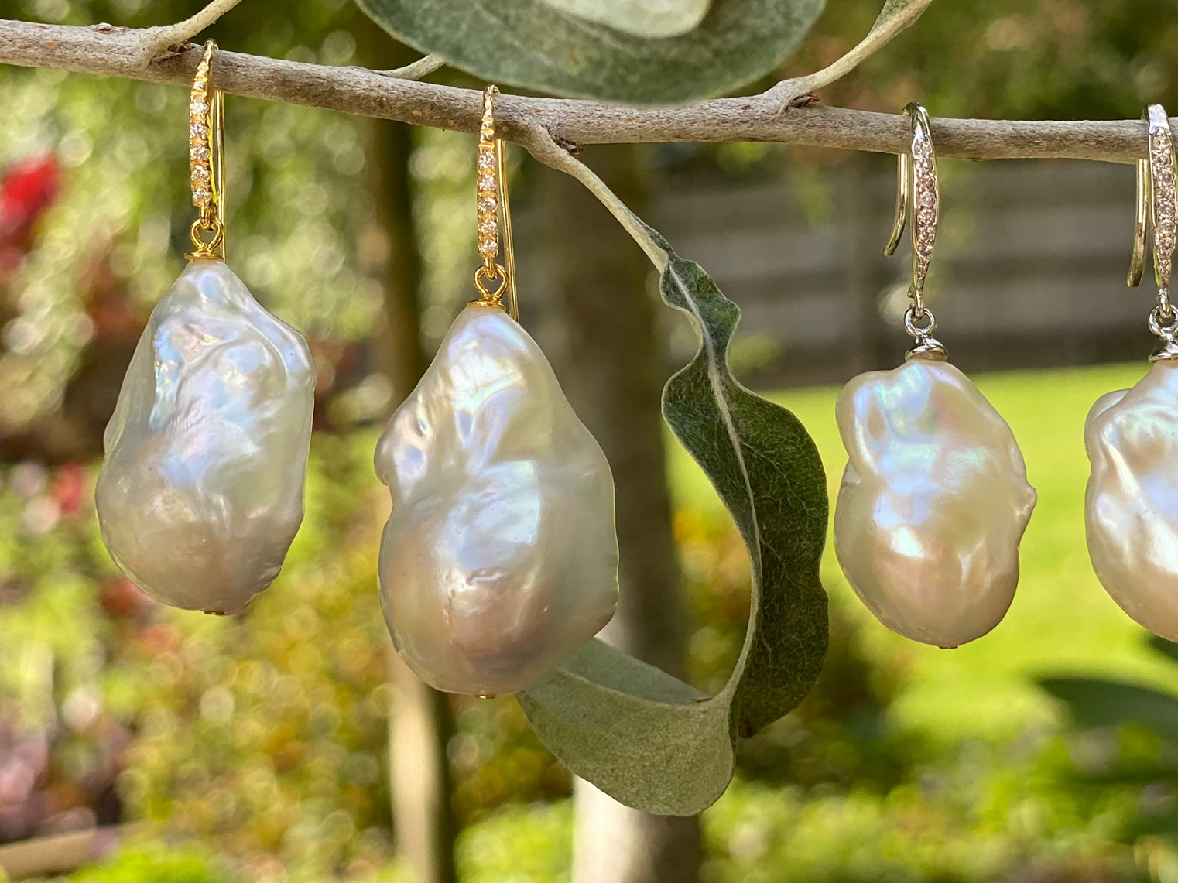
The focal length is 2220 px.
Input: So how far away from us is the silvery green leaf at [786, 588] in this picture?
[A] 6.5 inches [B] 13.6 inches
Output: [A]
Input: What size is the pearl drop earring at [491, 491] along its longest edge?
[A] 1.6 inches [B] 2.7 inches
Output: [A]
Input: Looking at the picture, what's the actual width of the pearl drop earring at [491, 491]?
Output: 0.6 inches.
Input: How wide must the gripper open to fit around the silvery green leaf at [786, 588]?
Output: 0.7 inches.
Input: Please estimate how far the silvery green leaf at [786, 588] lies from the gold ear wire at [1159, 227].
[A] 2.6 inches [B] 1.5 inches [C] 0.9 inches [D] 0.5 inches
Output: [B]
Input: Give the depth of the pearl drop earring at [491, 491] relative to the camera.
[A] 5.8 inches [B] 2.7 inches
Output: [A]
